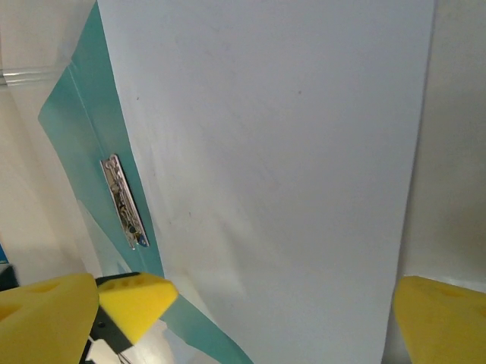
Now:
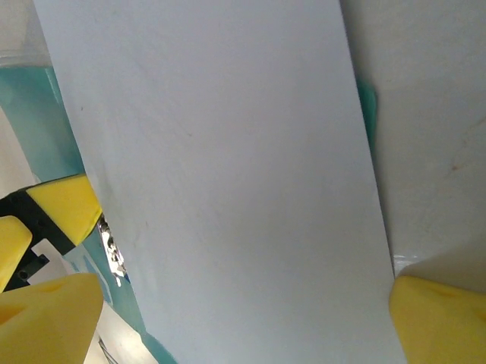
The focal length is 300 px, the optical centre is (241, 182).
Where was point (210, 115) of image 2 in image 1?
[215, 45]
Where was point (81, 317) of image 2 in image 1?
on the gripper
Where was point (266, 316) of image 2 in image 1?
[264, 233]
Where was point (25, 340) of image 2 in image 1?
on the gripper
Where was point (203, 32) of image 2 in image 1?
out of view
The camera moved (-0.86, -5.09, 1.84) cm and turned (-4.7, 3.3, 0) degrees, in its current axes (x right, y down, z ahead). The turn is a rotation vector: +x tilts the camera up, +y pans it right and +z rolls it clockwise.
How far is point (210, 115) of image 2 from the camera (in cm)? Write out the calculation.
Same point in image 1: (215, 45)
Lens distortion: small
Corrected for the turn = (215, 45) rotated by (4.7, -3.3, 0) degrees = (196, 13)
Parallax in y = 13 − 115 = -102 px
Pixels from centre = 13 − 182 = -169 px
Depth = (focal length × move down − pixels from centre × move ahead) / parallax = (300 × (-5.09) − (-169) × 1.84) / (-102) = (-1527 − (-310.96)) / (-102) = -1216.04 / (-102) = 11.9 cm
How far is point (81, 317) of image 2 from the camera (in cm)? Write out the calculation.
Same point in image 1: it moves with the camera, so can't triangulate
Depth by eye ≈ 8.4 cm
